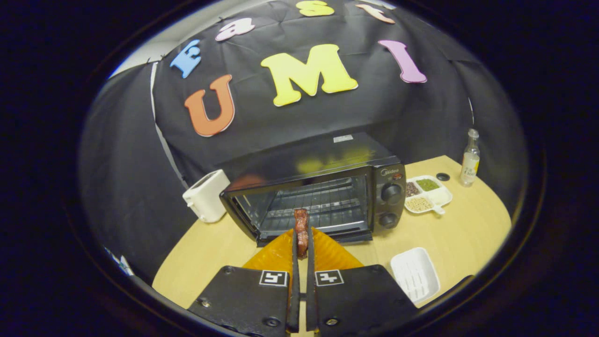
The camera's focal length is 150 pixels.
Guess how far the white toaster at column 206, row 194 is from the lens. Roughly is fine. I'd say 47 cm.
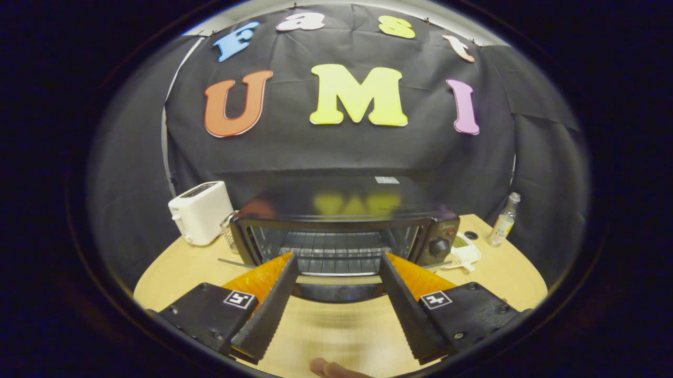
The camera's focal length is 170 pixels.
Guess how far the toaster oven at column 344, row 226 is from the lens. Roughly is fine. I'd say 21 cm.
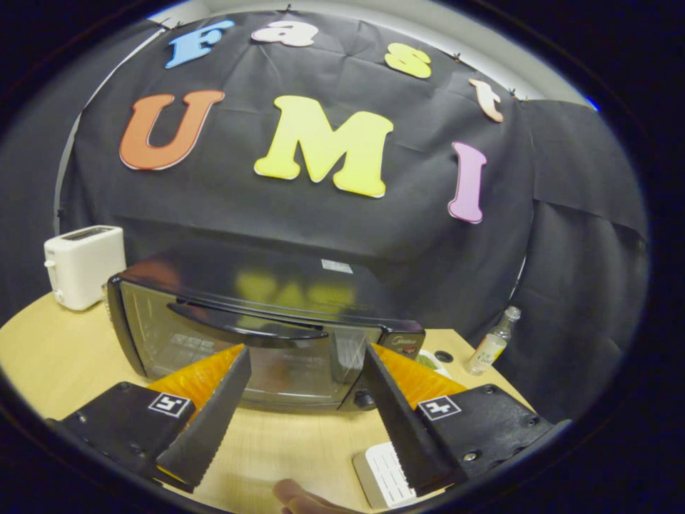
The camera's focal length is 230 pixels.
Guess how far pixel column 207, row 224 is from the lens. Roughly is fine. I'd say 50 cm.
